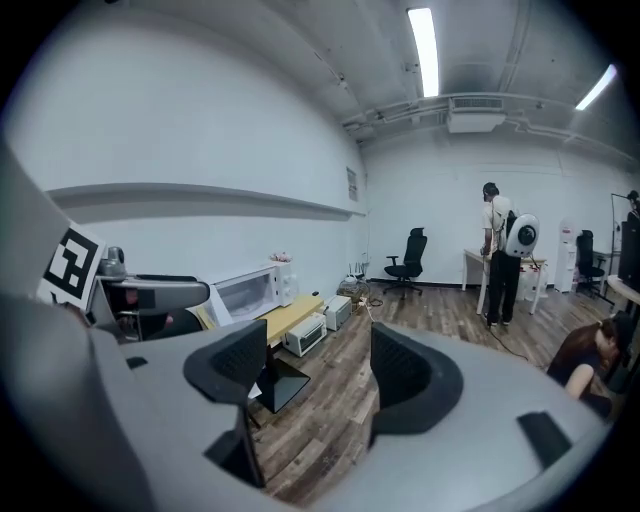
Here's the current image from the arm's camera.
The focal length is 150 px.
[INFO] pixel (330, 234) depth: 2.1 m
[INFO] point-to-point distance the microwave at (245, 289)–pixel (450, 248): 3.2 m
[INFO] distance from pixel (372, 275) to pixel (281, 302): 2.7 m
